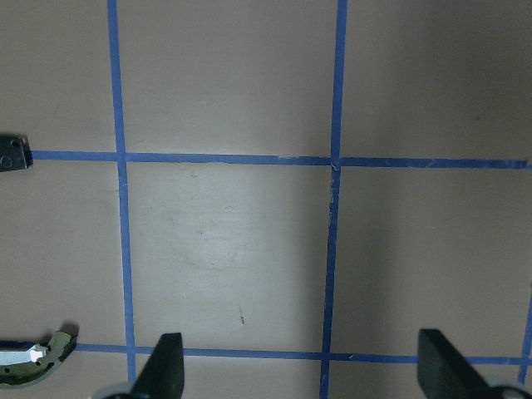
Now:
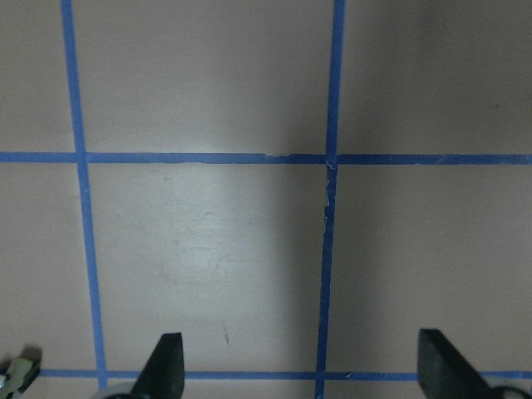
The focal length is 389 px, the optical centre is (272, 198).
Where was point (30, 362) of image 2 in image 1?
[68, 336]
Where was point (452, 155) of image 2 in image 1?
[441, 159]
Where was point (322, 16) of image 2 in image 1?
[328, 40]
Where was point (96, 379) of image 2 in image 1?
[125, 354]
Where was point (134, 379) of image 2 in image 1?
hidden
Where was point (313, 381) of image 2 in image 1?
[319, 361]
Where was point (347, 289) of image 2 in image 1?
[348, 277]
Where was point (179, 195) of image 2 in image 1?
[203, 191]
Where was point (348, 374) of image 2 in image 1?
[351, 355]
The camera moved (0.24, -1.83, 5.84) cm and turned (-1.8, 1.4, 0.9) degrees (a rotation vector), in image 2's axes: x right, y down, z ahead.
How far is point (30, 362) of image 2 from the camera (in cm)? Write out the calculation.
Match in image 1: (68, 336)
Lens distortion: small
With the camera's turn undone = (68, 336) rotated by (1.8, -1.4, -0.9) degrees = (60, 327)
Shift in y = 327 - 362 = -35 px
Pixels from centre = 327 - 198 = 129 px
Depth = (focal length * move down - pixels from centre * move ahead) / shift = (389 * (-1.83) - 129 * 5.84) / (-35) = (-711.87 - 753.36) / (-35) = -1465.23 / (-35) = 41.9 cm
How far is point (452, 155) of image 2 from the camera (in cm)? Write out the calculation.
Match in image 1: (441, 159)
Lens distortion: small
With the camera's turn undone = (441, 159) rotated by (1.8, -1.4, -0.9) degrees = (430, 145)
Shift in x = 430 - 452 = -22 px
Pixels from centre = 430 - 272 = 158 px
Depth = (focal length * move right - pixels from centre * move ahead) / shift = (389 * 0.24 - 158 * 5.84) / (-22) = (93.36 - 922.72) / (-22) = -829.36 / (-22) = 37.7 cm
